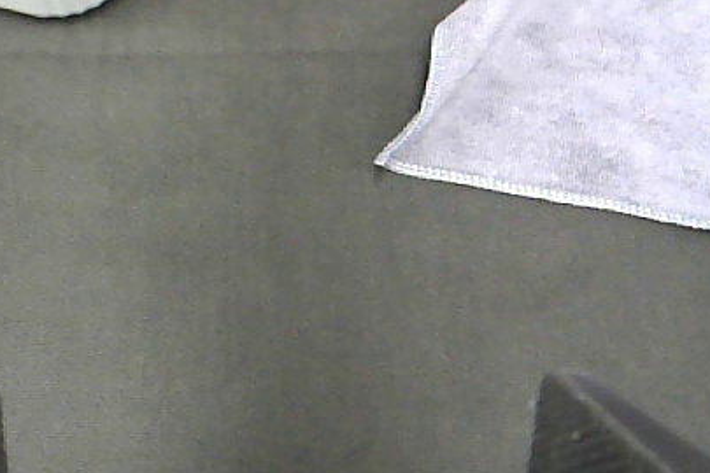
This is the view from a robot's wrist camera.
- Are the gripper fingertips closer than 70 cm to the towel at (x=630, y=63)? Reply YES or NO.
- YES
